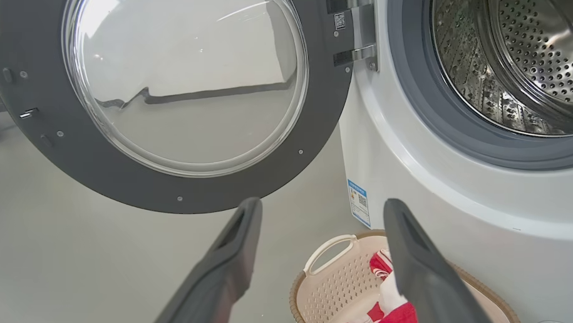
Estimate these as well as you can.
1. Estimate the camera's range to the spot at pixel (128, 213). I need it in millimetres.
963 millimetres
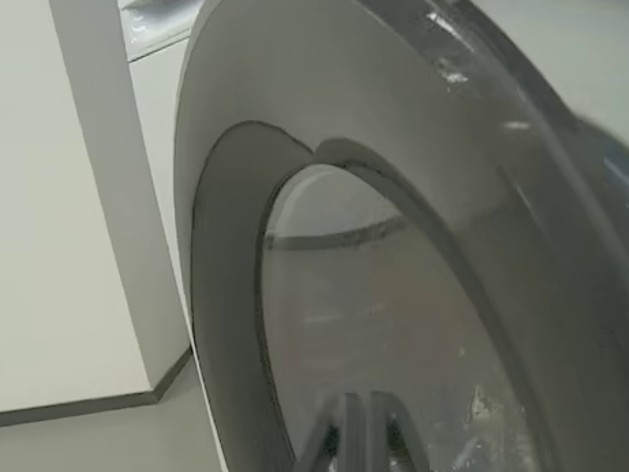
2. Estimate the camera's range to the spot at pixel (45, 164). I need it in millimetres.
1430 millimetres
